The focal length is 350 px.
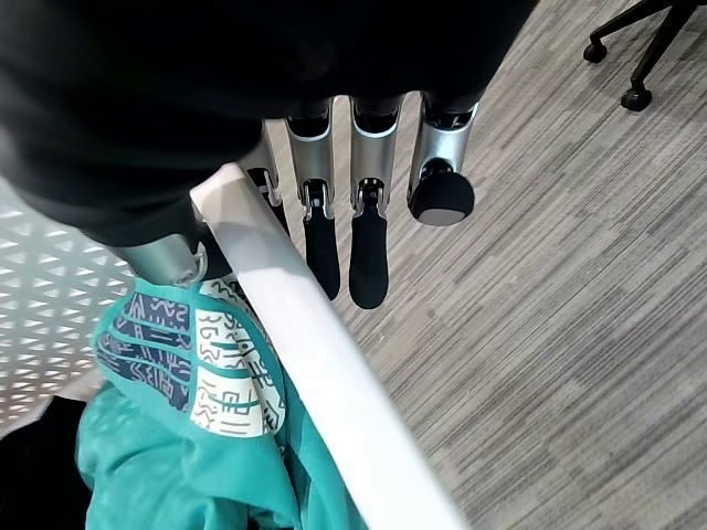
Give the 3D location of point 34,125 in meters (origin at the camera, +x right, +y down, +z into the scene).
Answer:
(-0.042, -0.022, 0.049)

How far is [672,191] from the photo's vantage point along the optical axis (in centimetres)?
74.9

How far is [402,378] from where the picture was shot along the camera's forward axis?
40.20 inches

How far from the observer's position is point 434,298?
1.086 metres

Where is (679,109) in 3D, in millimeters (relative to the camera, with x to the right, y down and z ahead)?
(816, -410, 817)

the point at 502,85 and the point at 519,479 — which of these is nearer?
the point at 519,479

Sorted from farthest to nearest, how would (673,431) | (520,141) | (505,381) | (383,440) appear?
(520,141), (505,381), (673,431), (383,440)

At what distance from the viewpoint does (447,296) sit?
3.465 feet

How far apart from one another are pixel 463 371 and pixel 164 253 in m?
0.922

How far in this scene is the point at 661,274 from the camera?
697mm

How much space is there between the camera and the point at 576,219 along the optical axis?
0.880 metres

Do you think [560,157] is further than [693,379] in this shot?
Yes

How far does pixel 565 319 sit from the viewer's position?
2.585 ft

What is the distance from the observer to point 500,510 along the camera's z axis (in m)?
0.700

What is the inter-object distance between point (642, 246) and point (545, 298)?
0.213 m

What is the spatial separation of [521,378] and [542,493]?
22.6cm

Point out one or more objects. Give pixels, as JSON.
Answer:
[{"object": "patterned cloth", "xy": [210, 364]}]

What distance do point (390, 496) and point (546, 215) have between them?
105.0 cm
